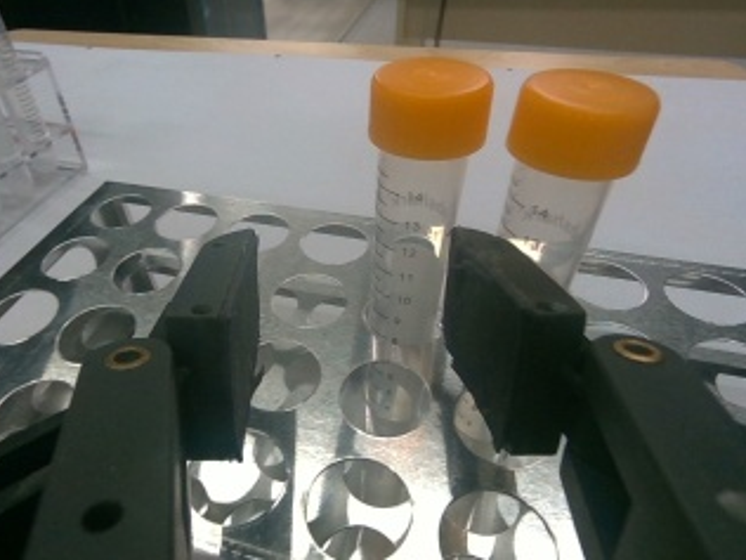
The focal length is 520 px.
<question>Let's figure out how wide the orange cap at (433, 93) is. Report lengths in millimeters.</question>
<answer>About 19mm.</answer>
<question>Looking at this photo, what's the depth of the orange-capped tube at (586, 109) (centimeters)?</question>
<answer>About 7.5cm.</answer>
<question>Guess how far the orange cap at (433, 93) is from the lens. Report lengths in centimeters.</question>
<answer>About 8.1cm.</answer>
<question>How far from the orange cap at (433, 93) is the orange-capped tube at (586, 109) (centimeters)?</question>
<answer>About 2.3cm.</answer>
